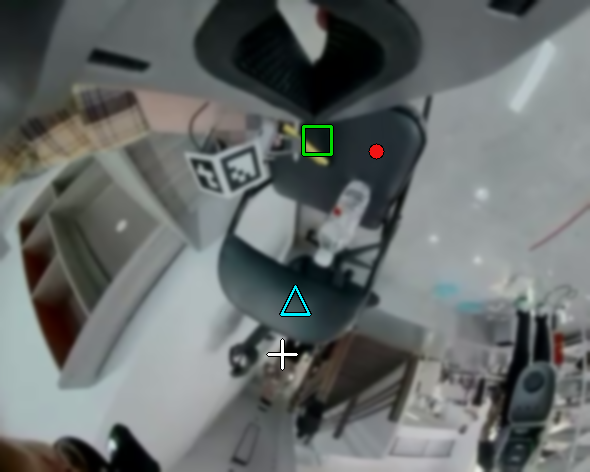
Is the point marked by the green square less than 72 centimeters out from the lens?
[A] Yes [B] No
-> A
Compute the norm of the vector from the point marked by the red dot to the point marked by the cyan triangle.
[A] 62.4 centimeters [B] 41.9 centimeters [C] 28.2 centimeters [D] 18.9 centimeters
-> B
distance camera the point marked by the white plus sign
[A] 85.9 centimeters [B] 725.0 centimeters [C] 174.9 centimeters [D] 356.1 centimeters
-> D
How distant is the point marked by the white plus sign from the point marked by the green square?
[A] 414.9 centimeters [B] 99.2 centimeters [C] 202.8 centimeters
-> A
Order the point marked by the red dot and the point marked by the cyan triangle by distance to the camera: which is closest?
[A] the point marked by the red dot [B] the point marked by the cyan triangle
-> A
